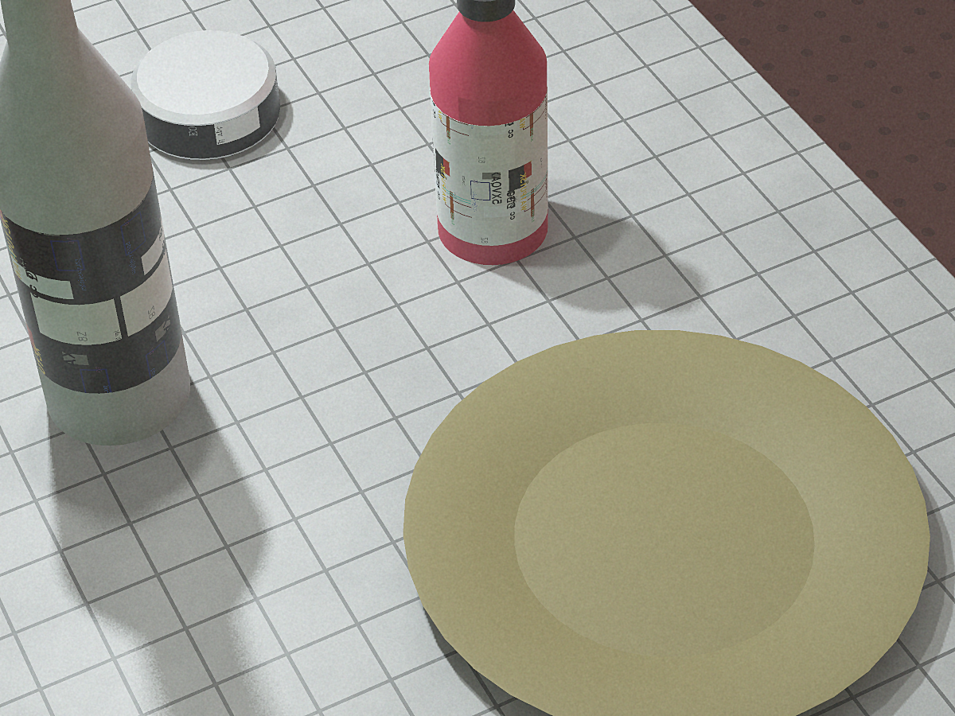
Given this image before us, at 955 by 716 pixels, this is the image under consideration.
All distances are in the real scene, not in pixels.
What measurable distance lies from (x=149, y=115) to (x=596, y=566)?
40.1cm

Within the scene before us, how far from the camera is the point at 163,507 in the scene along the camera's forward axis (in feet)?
3.694

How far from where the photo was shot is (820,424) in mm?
1136

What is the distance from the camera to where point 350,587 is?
108.8 cm

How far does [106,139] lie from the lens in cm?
102.4

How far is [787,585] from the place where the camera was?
1.077m

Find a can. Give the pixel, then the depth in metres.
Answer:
(207, 95), 1.292 metres

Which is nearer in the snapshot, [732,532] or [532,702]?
[532,702]

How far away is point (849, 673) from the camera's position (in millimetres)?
1026

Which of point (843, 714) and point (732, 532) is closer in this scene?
point (843, 714)

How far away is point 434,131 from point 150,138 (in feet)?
0.657

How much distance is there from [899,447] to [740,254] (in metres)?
0.172

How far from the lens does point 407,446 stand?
3.772 feet

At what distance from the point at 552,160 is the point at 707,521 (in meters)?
0.283

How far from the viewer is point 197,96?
1.292 meters

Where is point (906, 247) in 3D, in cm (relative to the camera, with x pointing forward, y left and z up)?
(124.0, -23.7, 6.1)

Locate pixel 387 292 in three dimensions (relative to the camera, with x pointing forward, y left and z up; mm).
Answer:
(1227, 50, 36)

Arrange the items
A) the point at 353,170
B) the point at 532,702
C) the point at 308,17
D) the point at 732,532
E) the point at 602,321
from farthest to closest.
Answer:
the point at 308,17 → the point at 353,170 → the point at 602,321 → the point at 732,532 → the point at 532,702
